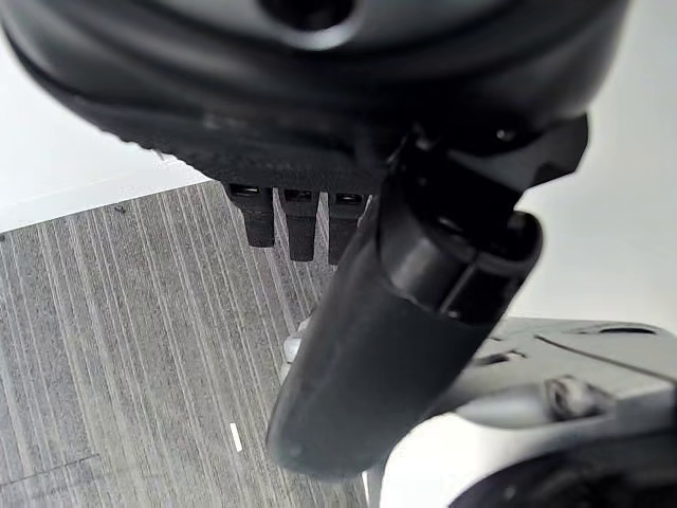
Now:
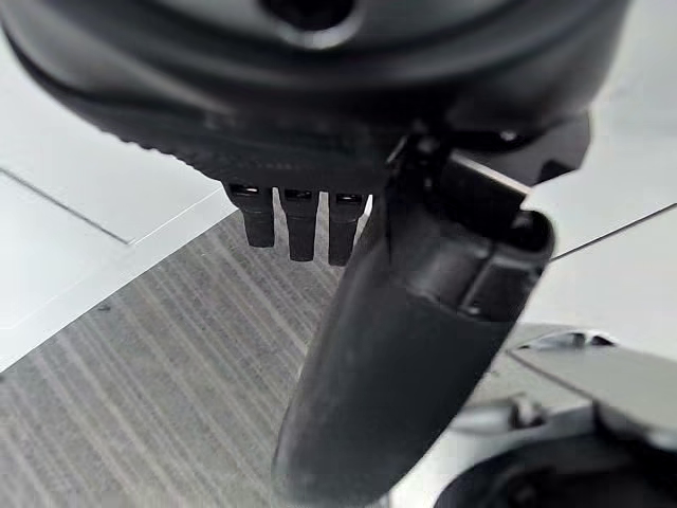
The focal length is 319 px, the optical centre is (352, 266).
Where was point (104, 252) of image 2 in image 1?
[135, 156]
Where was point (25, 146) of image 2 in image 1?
hidden
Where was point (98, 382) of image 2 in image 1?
[89, 276]
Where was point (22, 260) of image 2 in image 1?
[51, 136]
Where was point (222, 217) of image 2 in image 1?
hidden
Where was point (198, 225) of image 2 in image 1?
hidden
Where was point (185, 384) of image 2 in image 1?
[167, 312]
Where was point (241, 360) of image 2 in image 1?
[228, 311]
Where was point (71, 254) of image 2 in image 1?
[102, 147]
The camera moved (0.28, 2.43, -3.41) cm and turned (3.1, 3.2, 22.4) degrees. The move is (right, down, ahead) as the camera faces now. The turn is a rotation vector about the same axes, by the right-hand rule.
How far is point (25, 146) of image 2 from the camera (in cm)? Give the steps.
Match in image 1: hidden, so can't triangulate
Depth ≈ 29.0 cm
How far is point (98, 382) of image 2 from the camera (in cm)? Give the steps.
Match in image 1: (89, 276)
Lens distortion: small
With the camera's turn undone = (89, 276) rotated by (-3.1, -3.2, -22.4) degrees = (84, 403)
Parallax in y = 403 - 382 = 21 px
Pixels from centre = 403 - 266 = 137 px
Depth = (focal length × move down - pixels from centre × move ahead) / parallax = (319 × 2.43 - 137 × (-3.41)) / 21 = (775.17 - (-467.17)) / 21 = 1242.34 / 21 = 59.2 cm
